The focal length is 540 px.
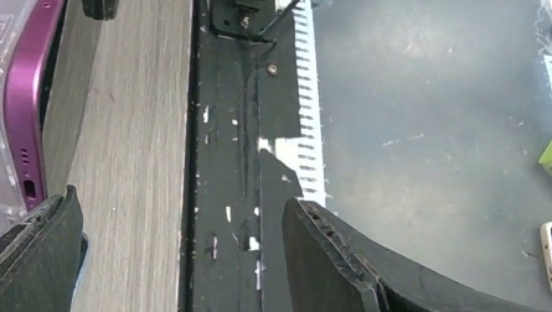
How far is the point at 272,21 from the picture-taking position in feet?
1.698

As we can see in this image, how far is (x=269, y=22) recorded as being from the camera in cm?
54.8

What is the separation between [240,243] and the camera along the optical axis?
46.5 centimetres

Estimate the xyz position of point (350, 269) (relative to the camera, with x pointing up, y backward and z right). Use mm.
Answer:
(-20, -97, 13)

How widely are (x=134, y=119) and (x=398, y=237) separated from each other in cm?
27.5

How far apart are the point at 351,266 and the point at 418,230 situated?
47.4 centimetres

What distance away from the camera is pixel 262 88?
529 millimetres

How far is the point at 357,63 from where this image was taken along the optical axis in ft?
1.951

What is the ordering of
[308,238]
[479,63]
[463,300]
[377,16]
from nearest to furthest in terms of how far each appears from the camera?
[463,300] < [308,238] < [377,16] < [479,63]

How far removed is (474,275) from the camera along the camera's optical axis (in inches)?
22.17

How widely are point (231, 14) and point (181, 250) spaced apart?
9.47 inches

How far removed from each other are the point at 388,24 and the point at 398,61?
4.9 centimetres

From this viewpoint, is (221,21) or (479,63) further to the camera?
(479,63)

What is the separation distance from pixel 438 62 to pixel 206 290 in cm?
38.8

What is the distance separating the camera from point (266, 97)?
1.726ft

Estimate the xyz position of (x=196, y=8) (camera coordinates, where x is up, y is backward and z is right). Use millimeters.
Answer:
(150, -533, -81)

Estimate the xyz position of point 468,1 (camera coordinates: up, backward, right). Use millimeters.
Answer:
(195, -712, 239)

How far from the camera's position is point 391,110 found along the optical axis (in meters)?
0.592

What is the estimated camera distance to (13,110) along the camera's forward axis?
4.69 inches

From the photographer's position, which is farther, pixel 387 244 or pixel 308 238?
pixel 387 244

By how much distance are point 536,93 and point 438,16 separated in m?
0.154

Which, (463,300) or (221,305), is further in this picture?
(221,305)

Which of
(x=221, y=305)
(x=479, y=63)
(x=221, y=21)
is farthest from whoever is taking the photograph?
(x=479, y=63)
